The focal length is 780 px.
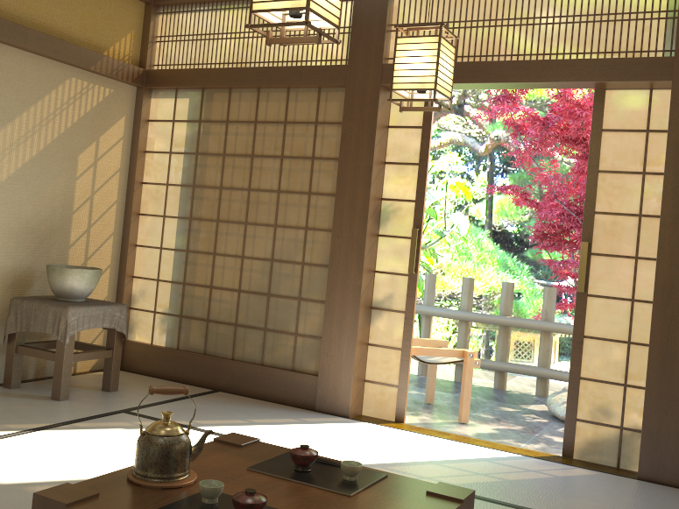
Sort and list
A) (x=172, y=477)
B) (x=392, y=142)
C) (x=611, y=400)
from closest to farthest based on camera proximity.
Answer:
(x=172, y=477)
(x=611, y=400)
(x=392, y=142)

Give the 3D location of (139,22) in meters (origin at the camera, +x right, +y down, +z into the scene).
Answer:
(-1.58, -1.83, 6.05)

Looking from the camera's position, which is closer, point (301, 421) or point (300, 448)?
point (300, 448)

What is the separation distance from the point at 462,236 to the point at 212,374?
19.9ft

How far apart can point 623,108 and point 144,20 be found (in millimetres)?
3683

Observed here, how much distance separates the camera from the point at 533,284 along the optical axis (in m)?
10.9

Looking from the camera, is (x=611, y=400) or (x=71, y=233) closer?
(x=611, y=400)

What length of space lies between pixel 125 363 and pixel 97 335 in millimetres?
322

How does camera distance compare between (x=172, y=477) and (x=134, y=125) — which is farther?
(x=134, y=125)

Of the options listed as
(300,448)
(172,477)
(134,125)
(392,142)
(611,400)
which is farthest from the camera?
(134,125)

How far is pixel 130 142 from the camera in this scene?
610 cm

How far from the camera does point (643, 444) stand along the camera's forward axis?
14.3 ft

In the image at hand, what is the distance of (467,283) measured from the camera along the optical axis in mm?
7704

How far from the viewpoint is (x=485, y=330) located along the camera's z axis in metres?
11.0

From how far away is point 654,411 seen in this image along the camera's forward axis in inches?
171

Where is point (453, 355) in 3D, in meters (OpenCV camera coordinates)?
(0.85, 0.75, 5.85)

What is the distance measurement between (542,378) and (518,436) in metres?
1.81

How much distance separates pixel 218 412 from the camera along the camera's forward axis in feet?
16.3

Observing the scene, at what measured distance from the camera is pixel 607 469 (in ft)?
14.9

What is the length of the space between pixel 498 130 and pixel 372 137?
6.24m

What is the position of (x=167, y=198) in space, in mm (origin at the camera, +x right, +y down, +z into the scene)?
(-1341, -438, 6036)

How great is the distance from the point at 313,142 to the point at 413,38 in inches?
81.0

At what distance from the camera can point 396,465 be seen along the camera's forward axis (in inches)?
163
